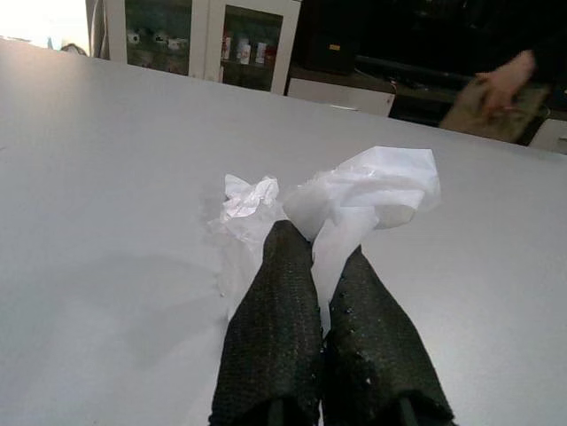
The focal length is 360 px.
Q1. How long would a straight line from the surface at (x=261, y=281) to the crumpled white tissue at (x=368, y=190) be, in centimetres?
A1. about 3.6 cm

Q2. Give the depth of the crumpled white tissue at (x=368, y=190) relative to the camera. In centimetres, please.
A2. about 8.6 cm

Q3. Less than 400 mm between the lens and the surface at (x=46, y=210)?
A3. yes

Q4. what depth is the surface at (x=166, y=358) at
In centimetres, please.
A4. about 20.7 cm

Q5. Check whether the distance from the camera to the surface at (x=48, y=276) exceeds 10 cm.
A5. yes

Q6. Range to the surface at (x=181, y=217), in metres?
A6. about 0.317 m

